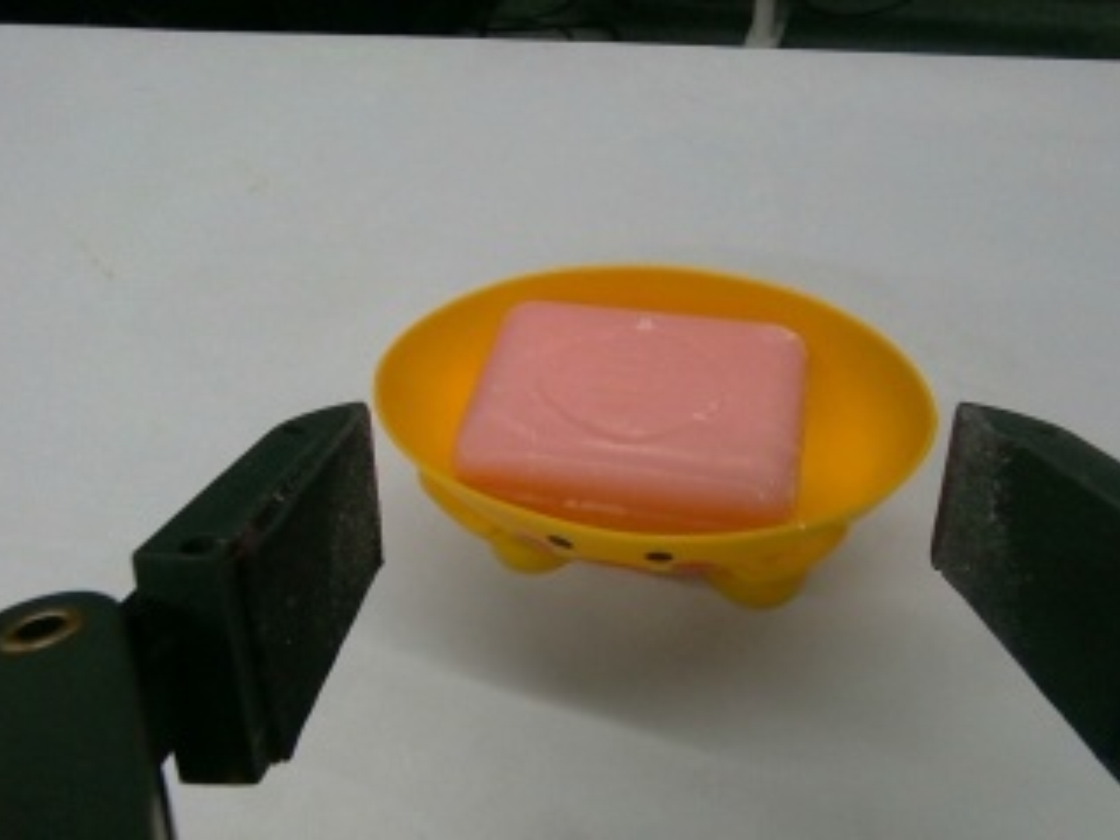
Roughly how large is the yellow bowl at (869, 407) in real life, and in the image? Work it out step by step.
Actual span ≈ 12.1 cm
Edges: (375, 383), (915, 466)
Span in pixels = √((915 − 375)² + (466 − 383)²) = 546 px
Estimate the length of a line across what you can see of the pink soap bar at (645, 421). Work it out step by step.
Actual span ≈ 7.4 cm
Edges: (471, 404), (799, 436)
Span in pixels = √((799 − 471)² + (436 − 404)²) = 330 px
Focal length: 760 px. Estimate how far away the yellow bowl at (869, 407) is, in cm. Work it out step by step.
Distance = focal length × actual span ÷ span in pixels = 760 × 12.1 ÷ 546 = 16.8 cm
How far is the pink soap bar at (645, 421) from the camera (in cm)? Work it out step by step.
Distance = focal length × actual span ÷ span in pixels = 760 × 7.4 ÷ 330 = 17.0 cm
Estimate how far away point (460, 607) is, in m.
0.208
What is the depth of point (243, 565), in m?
0.070
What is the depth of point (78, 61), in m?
0.417
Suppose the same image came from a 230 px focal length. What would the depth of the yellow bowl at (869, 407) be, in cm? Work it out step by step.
Distance = focal length × actual span ÷ span in pixels = 230 × 12.1 ÷ 546 = 5.1 cm
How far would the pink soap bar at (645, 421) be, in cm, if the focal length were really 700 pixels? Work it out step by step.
Distance = focal length × actual span ÷ span in pixels = 700 × 7.4 ÷ 330 = 15.7 cm
